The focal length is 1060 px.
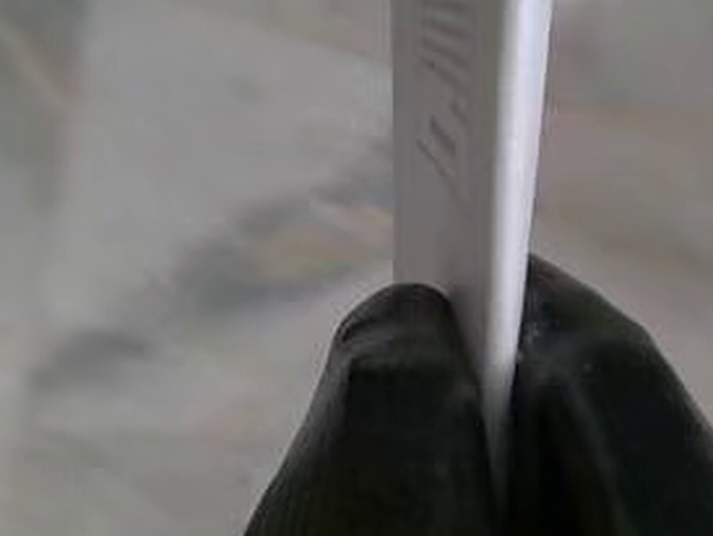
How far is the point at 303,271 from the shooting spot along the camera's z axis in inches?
30.89

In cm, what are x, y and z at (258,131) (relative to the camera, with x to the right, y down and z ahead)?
(-7.7, -10.5, 81.0)

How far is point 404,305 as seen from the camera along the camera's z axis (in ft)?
0.258

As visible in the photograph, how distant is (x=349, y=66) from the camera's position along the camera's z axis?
82.8 cm

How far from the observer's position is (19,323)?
0.773 metres

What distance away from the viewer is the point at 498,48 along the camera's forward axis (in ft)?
0.231

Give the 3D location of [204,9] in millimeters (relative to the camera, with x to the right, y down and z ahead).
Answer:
(-123, -206, 831)

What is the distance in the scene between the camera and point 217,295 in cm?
77.8

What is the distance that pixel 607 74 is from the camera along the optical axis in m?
0.850

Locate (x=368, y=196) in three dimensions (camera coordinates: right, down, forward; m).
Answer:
(0.007, -0.054, 0.804)

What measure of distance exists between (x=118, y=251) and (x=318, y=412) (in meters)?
0.738

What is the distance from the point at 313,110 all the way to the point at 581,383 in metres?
0.762

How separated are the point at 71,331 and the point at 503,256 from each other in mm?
733

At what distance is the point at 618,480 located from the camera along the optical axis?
6.3 cm

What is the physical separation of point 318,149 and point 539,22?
0.745 m

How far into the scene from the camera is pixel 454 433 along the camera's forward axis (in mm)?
64

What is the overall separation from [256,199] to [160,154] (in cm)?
8.2
